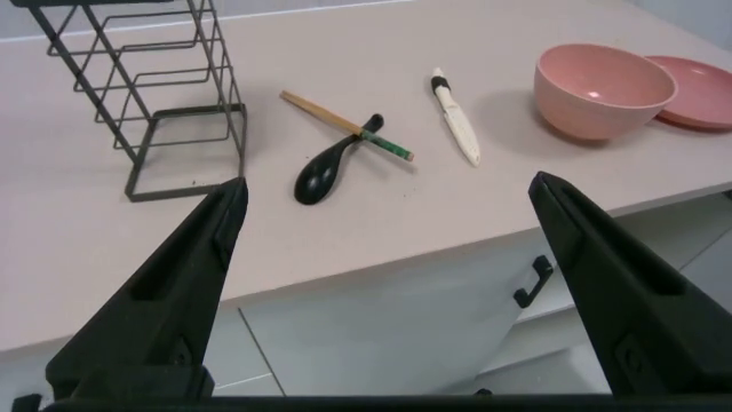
closer to viewer point (540, 245) vs point (85, 358): Point (85, 358)
point (305, 299) ↔ point (609, 341) distance: 29 cm
point (472, 108) distance from viewpoint: 50 cm
point (609, 341)-point (84, 112) closer to camera: Point (609, 341)
est. distance point (540, 245) to point (472, 108): 20 cm
